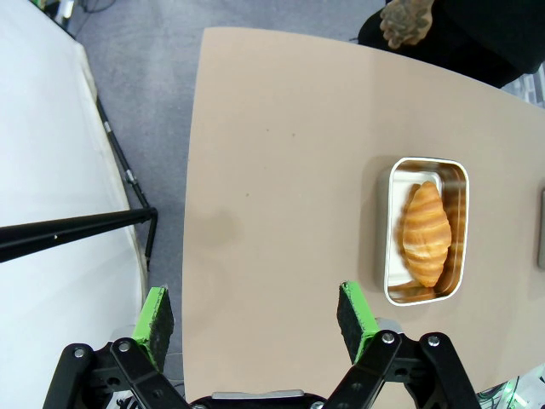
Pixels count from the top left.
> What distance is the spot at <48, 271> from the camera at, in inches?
The spot at <48, 271> sits about 23.7 inches away.
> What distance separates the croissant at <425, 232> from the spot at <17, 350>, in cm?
That's roughly 70.6 centimetres.
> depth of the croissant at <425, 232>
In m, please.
It's 0.365 metres away.
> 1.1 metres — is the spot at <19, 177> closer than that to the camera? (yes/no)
yes
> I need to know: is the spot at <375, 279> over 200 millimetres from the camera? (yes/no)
yes
